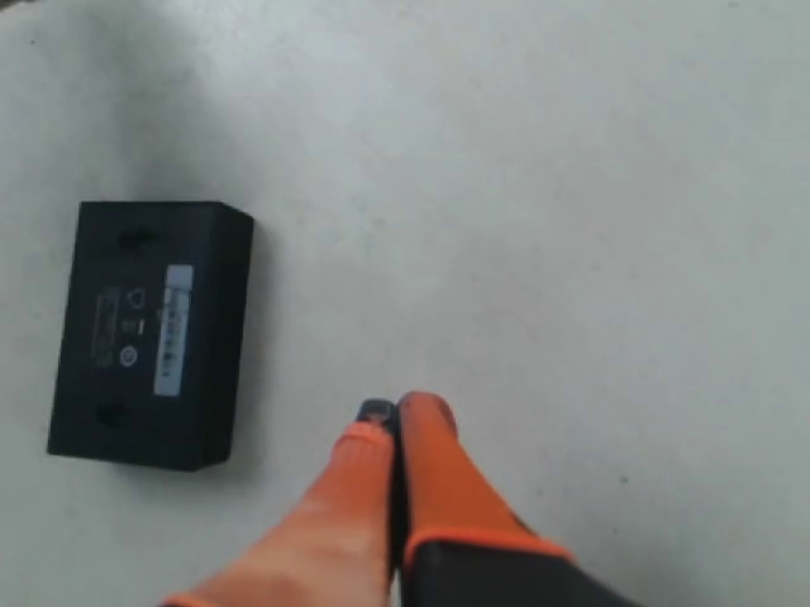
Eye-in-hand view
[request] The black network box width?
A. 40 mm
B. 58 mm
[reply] B
